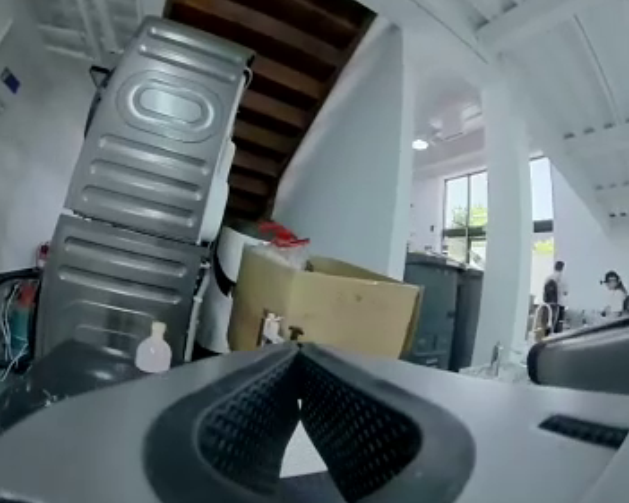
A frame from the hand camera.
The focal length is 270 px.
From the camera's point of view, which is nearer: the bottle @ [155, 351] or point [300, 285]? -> the bottle @ [155, 351]
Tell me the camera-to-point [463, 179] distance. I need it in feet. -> 13.1 feet
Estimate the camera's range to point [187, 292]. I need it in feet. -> 2.9 feet
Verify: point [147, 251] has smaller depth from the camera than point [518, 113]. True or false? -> true
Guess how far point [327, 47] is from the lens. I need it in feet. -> 5.1 feet
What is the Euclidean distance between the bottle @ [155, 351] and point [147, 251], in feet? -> 1.3 feet
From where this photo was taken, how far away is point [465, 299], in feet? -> 5.7 feet
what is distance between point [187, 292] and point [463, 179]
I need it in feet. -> 14.4 feet
